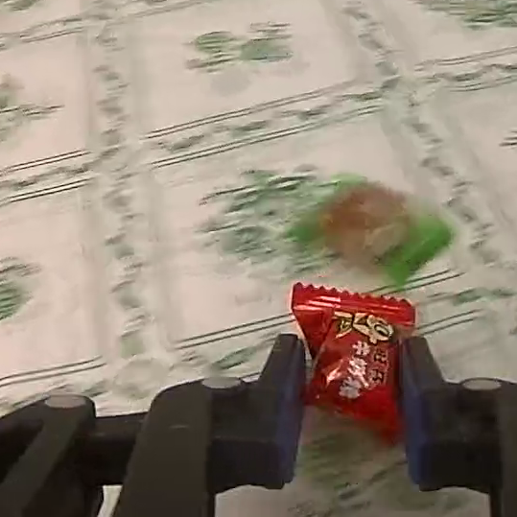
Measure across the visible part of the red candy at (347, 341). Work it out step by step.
True size ≈ 2.8 cm
Edge pixels: (337, 413), (355, 292)
Apparent size = √((355 − 337)² + (413 − 292)²) = 122 px
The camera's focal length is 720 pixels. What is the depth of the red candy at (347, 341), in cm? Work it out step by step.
Distance = focal length × true size ÷ apparent size = 720 × 2.8 ÷ 122 = 16.5 cm
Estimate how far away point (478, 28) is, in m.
0.276
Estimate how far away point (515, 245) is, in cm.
20.2
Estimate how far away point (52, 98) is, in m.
0.261
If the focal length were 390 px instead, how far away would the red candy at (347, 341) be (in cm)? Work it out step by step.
Distance = focal length × true size ÷ apparent size = 390 × 2.8 ÷ 122 = 9.0 cm
